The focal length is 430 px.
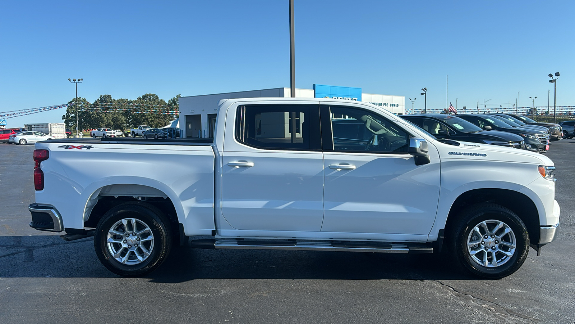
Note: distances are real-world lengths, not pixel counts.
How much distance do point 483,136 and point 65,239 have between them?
42.2 feet

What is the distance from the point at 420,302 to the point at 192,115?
54.8 m

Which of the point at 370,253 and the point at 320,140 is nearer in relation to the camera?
the point at 320,140

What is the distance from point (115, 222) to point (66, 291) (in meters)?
0.85

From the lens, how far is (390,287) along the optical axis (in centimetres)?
456

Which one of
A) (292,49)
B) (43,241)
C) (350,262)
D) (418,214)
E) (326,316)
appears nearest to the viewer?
(326,316)

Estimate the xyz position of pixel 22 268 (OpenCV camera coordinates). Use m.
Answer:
(-3.22, 1.30, 5.21)

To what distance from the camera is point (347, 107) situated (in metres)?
4.86

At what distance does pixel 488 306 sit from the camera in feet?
13.3

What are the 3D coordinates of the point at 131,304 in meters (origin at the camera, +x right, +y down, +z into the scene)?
(-1.52, 1.38, 4.17)

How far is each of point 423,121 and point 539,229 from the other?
9.27 meters

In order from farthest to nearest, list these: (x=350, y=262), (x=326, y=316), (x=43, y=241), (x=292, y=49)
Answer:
(x=292, y=49), (x=43, y=241), (x=350, y=262), (x=326, y=316)

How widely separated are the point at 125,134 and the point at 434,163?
7909 cm

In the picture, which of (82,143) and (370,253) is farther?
(370,253)

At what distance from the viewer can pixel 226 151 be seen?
15.4 feet

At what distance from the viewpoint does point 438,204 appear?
15.2 feet

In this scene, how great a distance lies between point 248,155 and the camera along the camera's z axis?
466cm

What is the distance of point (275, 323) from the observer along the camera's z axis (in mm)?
3699

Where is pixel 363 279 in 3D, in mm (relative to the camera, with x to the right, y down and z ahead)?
(850, 1319, 4812)

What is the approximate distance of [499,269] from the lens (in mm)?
4766

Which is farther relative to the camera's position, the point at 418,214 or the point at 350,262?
the point at 350,262

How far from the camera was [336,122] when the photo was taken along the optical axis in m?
4.82

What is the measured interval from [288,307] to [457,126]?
12.4 m
